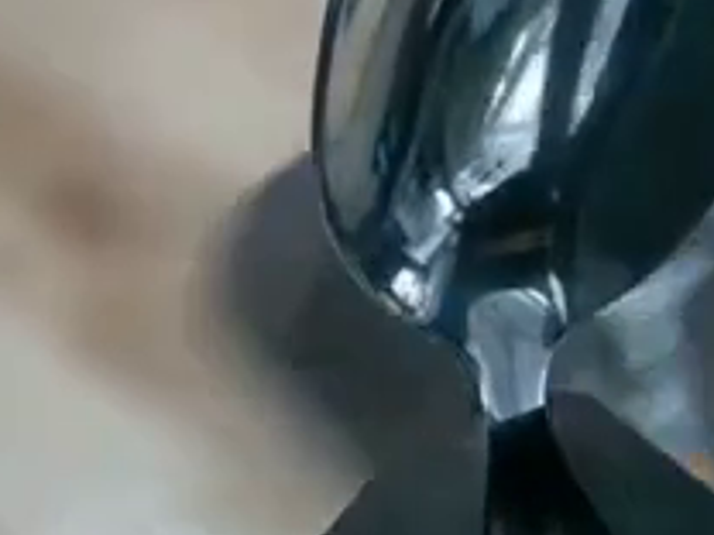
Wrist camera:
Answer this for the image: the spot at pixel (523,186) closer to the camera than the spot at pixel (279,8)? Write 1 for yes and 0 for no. 1
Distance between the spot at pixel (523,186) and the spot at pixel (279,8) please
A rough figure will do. 189mm
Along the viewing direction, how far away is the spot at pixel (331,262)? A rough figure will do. 282mm
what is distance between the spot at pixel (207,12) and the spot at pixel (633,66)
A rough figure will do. 193mm
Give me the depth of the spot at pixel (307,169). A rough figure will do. 285mm
